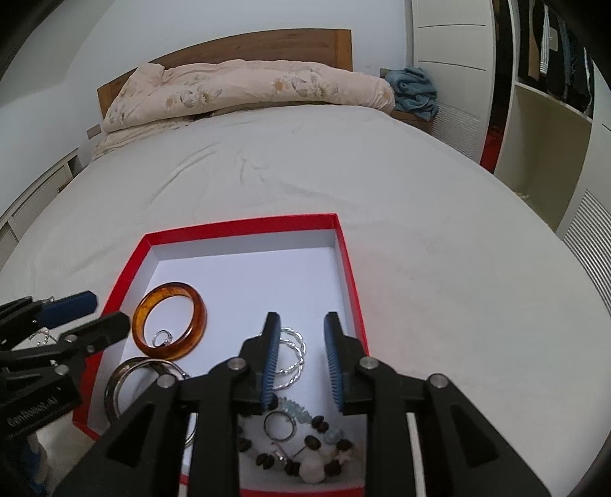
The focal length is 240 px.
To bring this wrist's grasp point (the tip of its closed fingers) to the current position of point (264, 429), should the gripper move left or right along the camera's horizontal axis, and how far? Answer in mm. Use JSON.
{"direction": "left", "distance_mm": 24}

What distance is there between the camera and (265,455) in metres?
0.099

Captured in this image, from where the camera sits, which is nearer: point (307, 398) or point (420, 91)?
point (307, 398)

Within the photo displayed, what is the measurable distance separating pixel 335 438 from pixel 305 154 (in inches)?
17.46

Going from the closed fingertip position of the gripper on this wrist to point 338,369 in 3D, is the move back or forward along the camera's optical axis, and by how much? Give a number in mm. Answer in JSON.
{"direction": "back", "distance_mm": 50}

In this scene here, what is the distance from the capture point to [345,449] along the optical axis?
3.80 inches

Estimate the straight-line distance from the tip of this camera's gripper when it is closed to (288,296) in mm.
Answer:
60

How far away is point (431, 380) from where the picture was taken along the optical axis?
0.213 feet

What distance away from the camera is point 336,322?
0.351 ft

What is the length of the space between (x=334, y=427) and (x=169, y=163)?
0.607 metres

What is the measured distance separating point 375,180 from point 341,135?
26.1 centimetres

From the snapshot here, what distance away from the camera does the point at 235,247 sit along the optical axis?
22.1 centimetres

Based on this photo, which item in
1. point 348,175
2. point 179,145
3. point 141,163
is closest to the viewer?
point 348,175

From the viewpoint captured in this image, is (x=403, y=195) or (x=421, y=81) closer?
(x=403, y=195)

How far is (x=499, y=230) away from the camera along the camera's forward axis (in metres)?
0.246

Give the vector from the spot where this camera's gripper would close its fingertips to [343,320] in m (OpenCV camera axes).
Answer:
(0.029, 0.009, 0.036)

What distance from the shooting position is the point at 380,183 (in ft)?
1.090

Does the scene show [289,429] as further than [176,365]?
No

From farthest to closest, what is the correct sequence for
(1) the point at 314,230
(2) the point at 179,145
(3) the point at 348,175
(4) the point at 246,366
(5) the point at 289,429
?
1. (2) the point at 179,145
2. (3) the point at 348,175
3. (1) the point at 314,230
4. (5) the point at 289,429
5. (4) the point at 246,366

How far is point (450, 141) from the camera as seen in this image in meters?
1.084

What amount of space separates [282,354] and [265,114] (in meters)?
0.948

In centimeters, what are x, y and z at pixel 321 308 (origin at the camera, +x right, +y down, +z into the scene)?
(1.5, 3.9, 17.7)

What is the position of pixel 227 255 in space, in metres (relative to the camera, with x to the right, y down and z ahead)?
(-0.074, -0.002, 0.225)

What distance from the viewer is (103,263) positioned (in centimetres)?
23.7

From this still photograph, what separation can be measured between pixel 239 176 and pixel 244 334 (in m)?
0.296

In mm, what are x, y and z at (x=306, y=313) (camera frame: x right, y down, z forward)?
(3, 42, 174)

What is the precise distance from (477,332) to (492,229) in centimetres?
18.1
